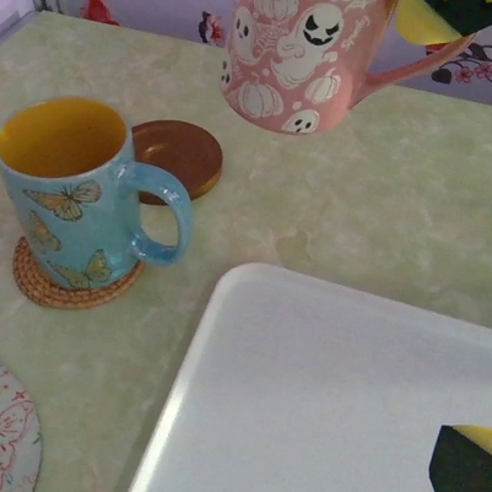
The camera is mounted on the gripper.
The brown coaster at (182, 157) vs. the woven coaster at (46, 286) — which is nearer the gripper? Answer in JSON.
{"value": "woven coaster"}
